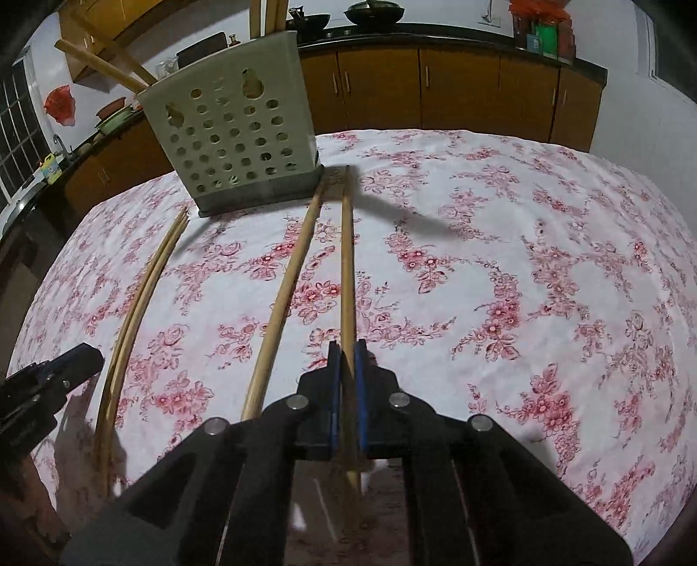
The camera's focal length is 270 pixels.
Q1. Say whether pixel x=319, y=318 is located less than 79 mm from the camera that shot this.
A1. no

Q2. Say whether pixel x=397, y=333 is located less than 300 mm from the camera that shot this.
A2. yes

Q3. Say whether pixel x=142, y=376 is located less than 73 mm from the camera that shot this.
A3. no

Q4. Say whether pixel x=511, y=126 is located less than 500 mm from the camera that shot this.
A4. no

Q5. Say whether pixel x=475, y=423 is located less than 52 mm from the camera that shot this.
A5. no

Q6. Say whether pixel x=259, y=142 is located less than 100 mm from the camera that shot this.
A6. no

Q7. Camera-to-pixel x=489, y=285 range? Reply in plain English.
A7. The estimated depth of pixel x=489, y=285 from the camera is 147 mm.

